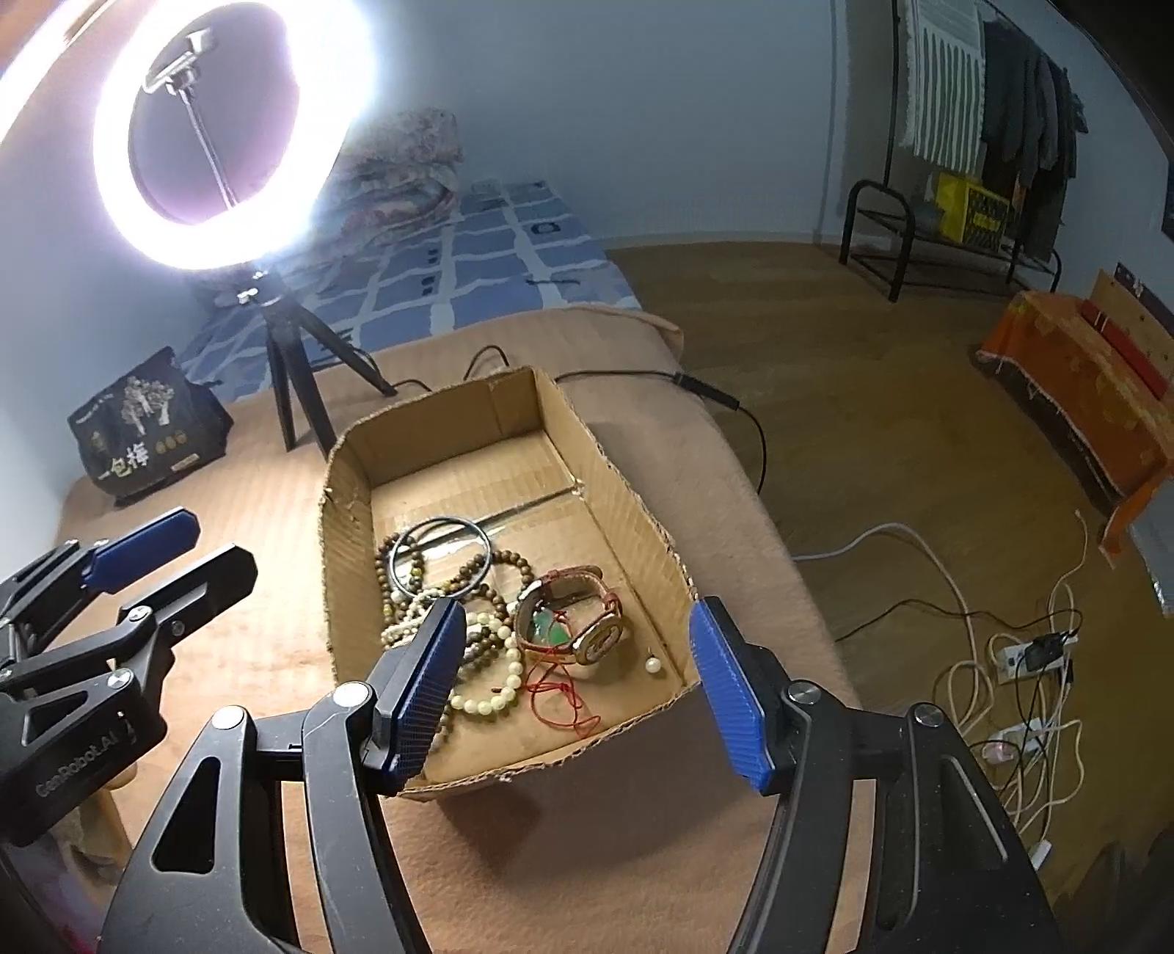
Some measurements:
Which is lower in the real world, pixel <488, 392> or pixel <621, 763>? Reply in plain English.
Of pixel <488, 392> and pixel <621, 763>, pixel <621, 763> is lower.
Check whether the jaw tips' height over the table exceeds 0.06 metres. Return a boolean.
True.
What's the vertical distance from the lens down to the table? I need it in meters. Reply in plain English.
The camera is 0.252 metres above the table.
